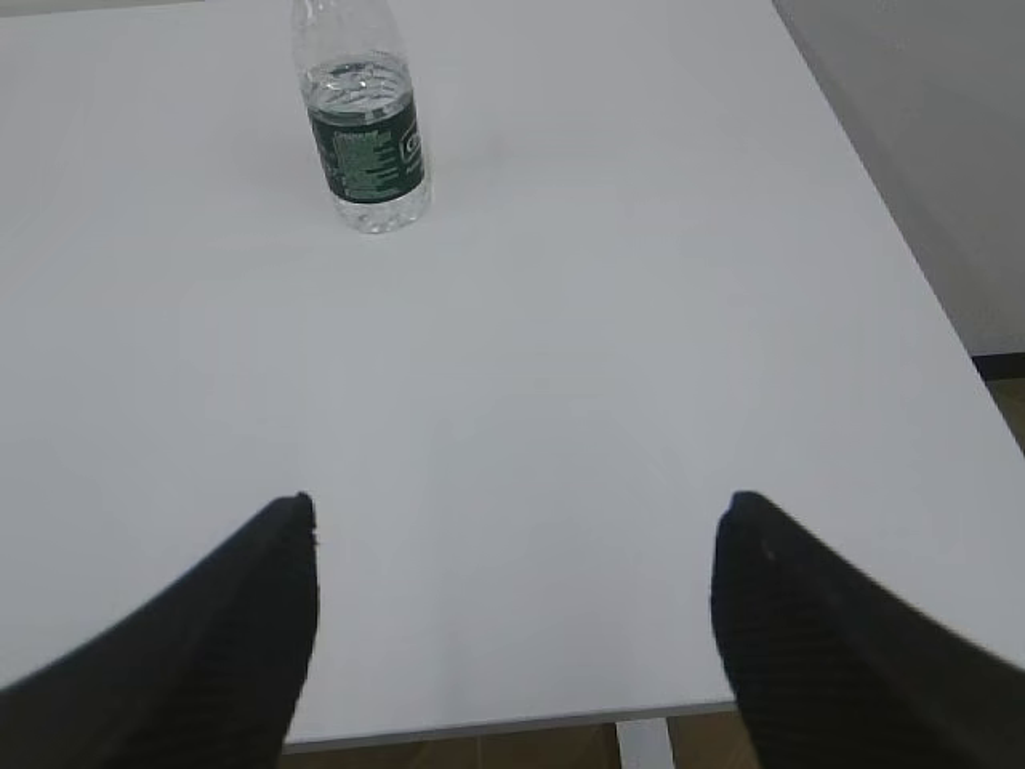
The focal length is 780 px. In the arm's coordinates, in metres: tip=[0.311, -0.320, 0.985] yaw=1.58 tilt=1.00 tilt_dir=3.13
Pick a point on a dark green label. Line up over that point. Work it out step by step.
Dark green label: at (367, 154)
Spot straight below the gripper: (488, 728)
Gap right in the image ≈ -0.066 m
Gap up in the image ≈ 0.288 m
Image right, in the arm's axes = (cos(yaw), sin(yaw)) = (cos(1.58), sin(1.58)) = (-0.009, 1.000)
Image up, in the arm's axes = (-sin(yaw), cos(yaw)) = (-1.000, -0.009)
Move = gap right × image right + gap up × image up = -0.066 × (-0.009, 1.000) + 0.288 × (-1.000, -0.009) = (-0.287, -0.069) m
New position = tip + move = (0.311, -0.320) + (-0.287, -0.069) = (0.024, -0.389) m
Length of the move = √((-0.287)² + (-0.069)²) = 0.295 m
Lined up already (within 0.02 m)? 0.295 ≥ 0.02, so no
